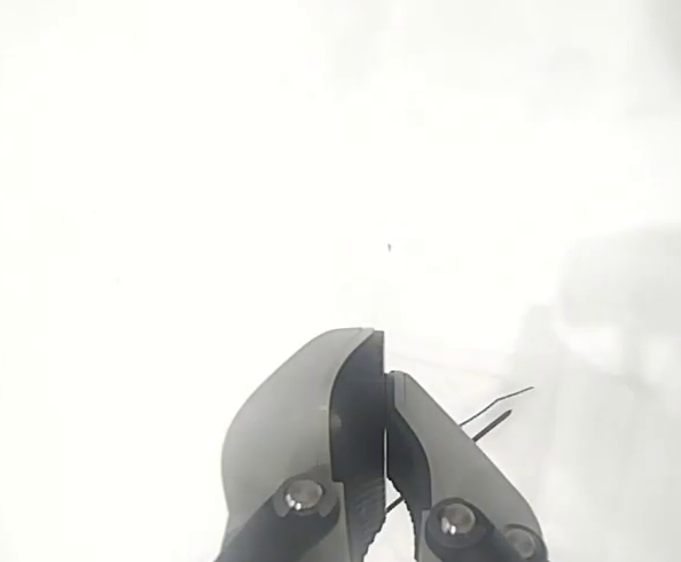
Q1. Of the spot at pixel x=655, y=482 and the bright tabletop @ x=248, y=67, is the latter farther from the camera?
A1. yes

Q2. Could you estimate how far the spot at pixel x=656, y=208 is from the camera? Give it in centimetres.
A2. 20.5 cm

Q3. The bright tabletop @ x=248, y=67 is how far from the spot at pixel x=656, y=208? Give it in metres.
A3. 0.204 m

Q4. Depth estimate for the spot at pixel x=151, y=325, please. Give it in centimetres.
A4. 34.1 cm

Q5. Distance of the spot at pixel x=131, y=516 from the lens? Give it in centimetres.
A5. 36.4 cm

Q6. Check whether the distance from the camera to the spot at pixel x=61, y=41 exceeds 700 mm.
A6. no

